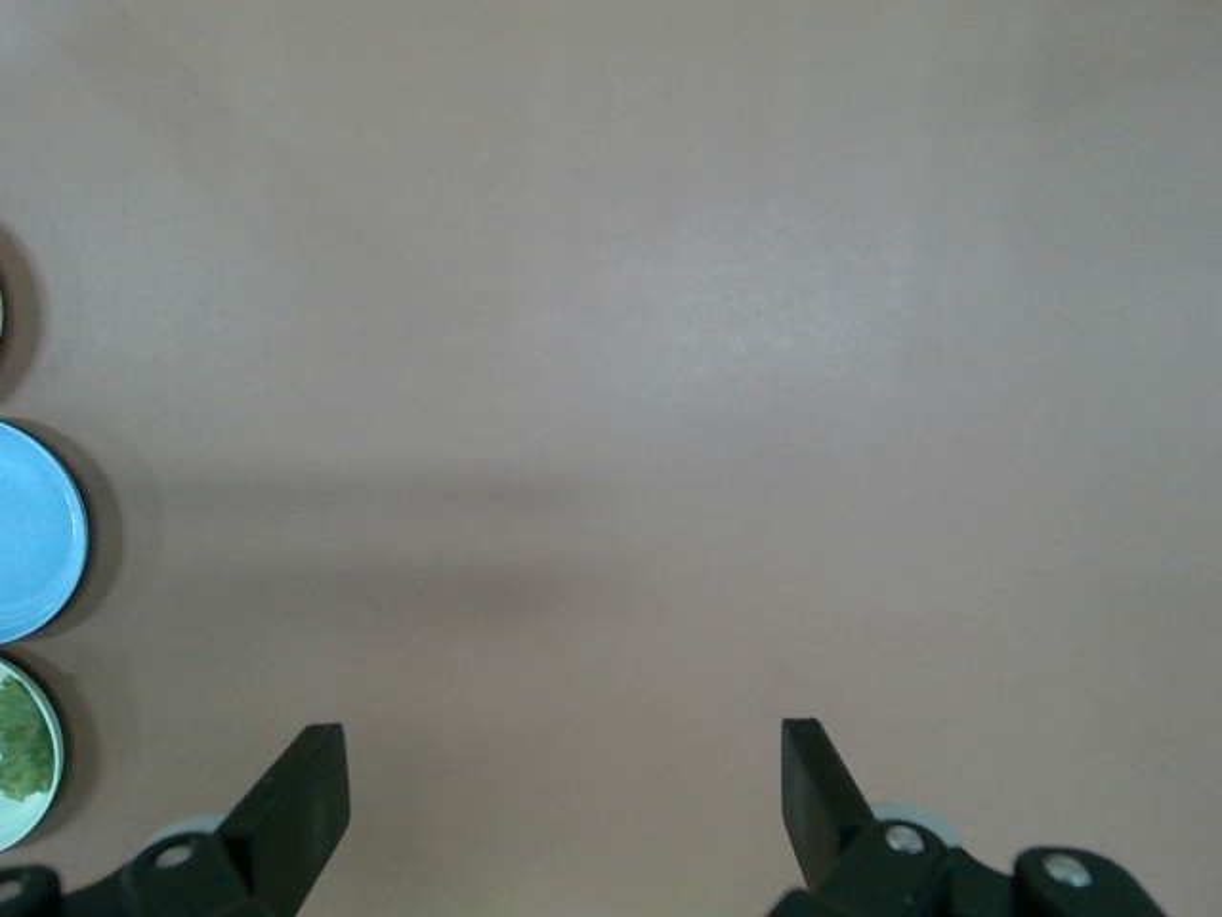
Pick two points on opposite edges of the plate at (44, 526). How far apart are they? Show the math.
Physical span: about 15.3 cm
Opposite edges: (43, 447), (43, 625)
Span in pixels = 625 - 447 = 178 px
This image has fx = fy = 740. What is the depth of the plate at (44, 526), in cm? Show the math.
Depth = focal length * physical span / span in pixels = 740 * 15.3 / 178 = 63.6 cm
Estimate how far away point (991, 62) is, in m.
0.592
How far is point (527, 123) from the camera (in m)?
0.600
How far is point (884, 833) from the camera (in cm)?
10.6
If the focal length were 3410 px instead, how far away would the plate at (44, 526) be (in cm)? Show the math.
Depth = focal length * physical span / span in pixels = 3410 * 15.3 / 178 = 293.1 cm
